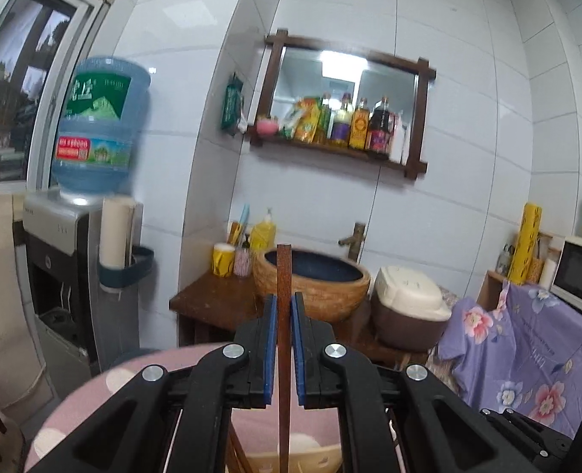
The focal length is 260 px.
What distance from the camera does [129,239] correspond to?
1.821 feet

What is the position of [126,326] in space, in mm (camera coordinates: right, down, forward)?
(-561, 310, 732)

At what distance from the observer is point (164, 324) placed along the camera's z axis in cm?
79.3

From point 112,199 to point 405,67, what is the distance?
119.5cm

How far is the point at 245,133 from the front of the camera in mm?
1019

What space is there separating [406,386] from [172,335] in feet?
2.978

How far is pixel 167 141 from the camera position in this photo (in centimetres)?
68.7

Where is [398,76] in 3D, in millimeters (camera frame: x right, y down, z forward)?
(486, -714, 939)

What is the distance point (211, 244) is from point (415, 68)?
3.793ft

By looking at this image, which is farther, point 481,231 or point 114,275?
point 481,231

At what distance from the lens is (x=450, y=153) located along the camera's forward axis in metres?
0.971

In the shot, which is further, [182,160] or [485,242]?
[485,242]

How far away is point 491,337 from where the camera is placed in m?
0.596

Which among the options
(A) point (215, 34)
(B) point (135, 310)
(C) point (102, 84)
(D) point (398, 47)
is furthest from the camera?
(D) point (398, 47)

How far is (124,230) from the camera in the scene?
0.531 meters

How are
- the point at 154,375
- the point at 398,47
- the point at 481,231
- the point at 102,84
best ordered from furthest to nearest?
the point at 481,231 → the point at 398,47 → the point at 102,84 → the point at 154,375

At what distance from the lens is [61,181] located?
501 mm

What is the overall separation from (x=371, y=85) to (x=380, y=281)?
82.6 cm

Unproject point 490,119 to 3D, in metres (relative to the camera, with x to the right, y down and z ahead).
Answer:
(0.985, -0.569, 0.907)

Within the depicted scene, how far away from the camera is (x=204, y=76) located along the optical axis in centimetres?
64.3

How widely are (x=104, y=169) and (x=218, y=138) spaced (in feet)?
1.321

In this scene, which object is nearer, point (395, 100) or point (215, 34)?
point (215, 34)

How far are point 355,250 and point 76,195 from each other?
977 millimetres
